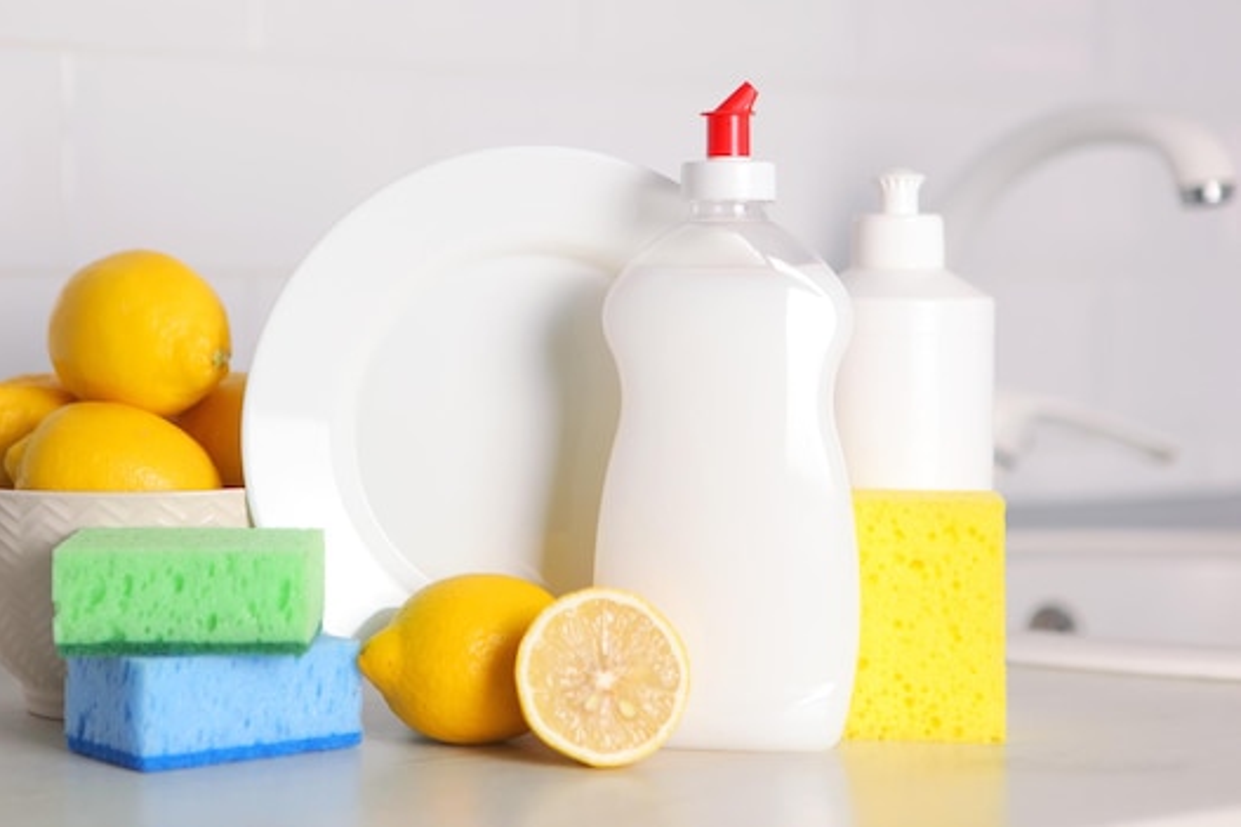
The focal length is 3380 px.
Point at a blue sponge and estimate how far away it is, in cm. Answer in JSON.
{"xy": [213, 705], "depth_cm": 117.0}
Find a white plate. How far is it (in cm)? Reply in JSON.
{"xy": [450, 375], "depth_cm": 131.7}
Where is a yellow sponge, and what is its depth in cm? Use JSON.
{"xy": [931, 618], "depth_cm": 123.6}
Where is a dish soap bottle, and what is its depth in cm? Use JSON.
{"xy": [738, 460], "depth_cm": 121.1}
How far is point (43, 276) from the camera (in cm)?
153.7
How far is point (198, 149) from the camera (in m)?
1.582
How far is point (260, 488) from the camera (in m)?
1.267
